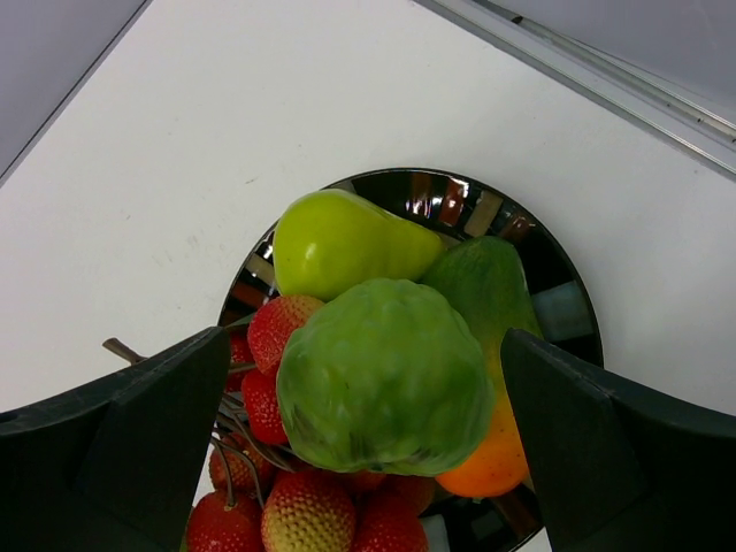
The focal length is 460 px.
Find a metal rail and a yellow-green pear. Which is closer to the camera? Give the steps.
Metal rail: pixel (597, 69), depth ≈ 27.0 cm
Yellow-green pear: pixel (344, 243), depth ≈ 20.8 cm
Comparison: 20.8 < 27.0
Closer: yellow-green pear
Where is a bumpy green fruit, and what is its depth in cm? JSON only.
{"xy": [385, 375], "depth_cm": 12.7}
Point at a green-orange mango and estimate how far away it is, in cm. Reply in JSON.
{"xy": [497, 299], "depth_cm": 19.7}
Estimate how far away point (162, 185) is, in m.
0.369
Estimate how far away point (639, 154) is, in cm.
24.6
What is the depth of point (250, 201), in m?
0.333
